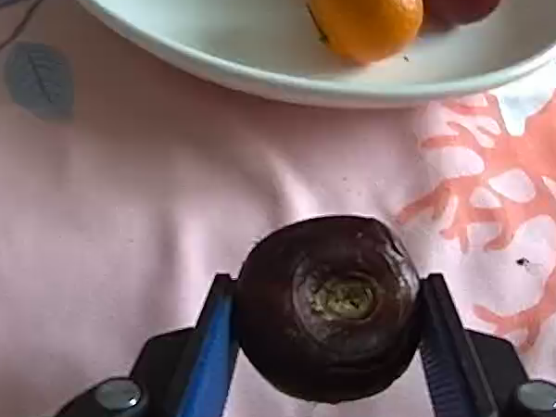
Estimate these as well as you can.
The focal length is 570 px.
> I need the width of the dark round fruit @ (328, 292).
about 3.6 centimetres
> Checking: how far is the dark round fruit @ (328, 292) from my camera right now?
about 11.0 centimetres
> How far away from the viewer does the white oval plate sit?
about 21.4 centimetres
